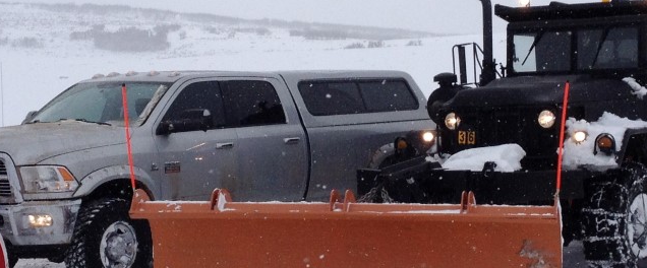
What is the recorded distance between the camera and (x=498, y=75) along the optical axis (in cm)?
1030

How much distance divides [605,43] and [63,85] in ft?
92.4

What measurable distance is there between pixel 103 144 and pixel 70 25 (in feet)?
210

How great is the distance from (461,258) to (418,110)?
4641 mm

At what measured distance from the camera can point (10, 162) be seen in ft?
27.2

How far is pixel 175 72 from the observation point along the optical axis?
994cm

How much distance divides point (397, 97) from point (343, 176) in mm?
1384

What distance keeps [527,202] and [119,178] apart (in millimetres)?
3136

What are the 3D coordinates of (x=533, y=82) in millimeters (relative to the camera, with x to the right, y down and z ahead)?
(1789, -437, 9359)

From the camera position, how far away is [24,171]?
830cm

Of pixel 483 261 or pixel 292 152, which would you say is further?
pixel 292 152

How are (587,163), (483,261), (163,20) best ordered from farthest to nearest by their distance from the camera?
(163,20)
(587,163)
(483,261)

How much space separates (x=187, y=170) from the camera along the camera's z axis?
913cm

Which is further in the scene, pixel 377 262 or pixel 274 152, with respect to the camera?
pixel 274 152

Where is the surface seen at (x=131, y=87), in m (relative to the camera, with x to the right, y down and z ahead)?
(-1.67, -0.40, 9.68)

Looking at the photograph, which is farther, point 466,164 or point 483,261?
point 466,164

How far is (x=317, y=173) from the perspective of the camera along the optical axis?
396 inches

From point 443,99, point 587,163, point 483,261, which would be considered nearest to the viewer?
point 483,261

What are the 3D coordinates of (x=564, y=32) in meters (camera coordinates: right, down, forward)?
(2.16, -0.91, 9.86)

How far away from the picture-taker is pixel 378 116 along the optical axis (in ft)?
35.9

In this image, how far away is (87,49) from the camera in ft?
184

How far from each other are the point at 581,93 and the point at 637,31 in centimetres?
109

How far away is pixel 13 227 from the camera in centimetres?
822
